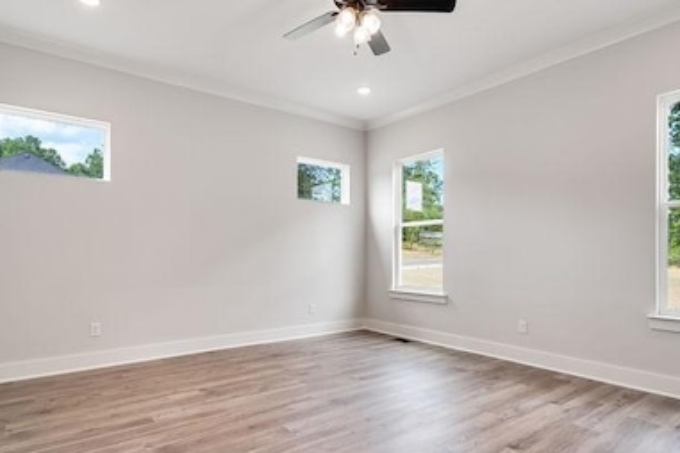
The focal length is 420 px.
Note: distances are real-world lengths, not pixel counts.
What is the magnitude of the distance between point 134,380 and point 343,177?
3648 mm

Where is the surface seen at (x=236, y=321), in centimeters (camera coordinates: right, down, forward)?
(-119, 113, 480)

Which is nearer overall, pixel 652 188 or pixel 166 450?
pixel 166 450

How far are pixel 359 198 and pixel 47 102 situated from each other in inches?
145

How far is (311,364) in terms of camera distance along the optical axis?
4.00 m

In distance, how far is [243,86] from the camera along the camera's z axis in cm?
486

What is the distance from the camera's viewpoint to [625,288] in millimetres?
3413

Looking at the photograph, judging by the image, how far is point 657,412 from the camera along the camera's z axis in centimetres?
277

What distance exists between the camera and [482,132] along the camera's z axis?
462 centimetres

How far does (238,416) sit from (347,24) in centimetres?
267

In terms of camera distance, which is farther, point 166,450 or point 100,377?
point 100,377

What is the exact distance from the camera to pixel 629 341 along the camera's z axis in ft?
11.0

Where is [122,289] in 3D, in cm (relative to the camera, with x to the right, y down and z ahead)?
(-212, 64, 409)

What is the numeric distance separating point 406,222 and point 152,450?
13.4 ft

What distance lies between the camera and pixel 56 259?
379 centimetres

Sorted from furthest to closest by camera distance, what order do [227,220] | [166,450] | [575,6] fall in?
[227,220] > [575,6] > [166,450]

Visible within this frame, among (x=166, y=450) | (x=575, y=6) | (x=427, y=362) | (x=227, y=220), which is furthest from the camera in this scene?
(x=227, y=220)

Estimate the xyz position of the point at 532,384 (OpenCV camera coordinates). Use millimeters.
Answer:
(1618, 1333, 3390)

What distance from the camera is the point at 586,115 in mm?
3761

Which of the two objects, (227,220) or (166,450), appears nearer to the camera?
(166,450)

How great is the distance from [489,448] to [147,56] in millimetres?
4337

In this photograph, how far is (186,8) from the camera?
3326 mm

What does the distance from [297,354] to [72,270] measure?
229cm
